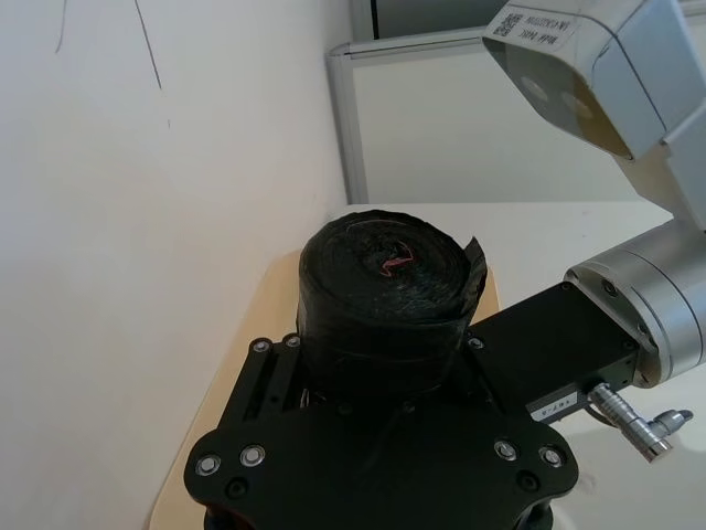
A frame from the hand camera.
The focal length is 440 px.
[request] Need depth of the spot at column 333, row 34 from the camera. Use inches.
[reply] 26 in
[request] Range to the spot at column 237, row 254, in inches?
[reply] 17 in
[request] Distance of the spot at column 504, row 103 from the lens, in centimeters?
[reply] 67 cm
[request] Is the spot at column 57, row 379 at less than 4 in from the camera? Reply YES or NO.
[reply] NO
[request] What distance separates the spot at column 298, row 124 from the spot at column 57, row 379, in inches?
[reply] 16 in
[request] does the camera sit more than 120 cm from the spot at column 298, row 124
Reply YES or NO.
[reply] NO
